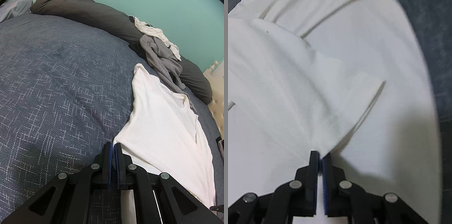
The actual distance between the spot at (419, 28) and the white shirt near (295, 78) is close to 14.4 cm.
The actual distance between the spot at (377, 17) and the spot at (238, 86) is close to 20.2 cm.
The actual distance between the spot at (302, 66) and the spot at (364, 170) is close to 11.7 cm.
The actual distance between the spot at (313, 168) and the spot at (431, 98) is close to 10.8 cm.
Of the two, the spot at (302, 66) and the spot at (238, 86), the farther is the spot at (238, 86).
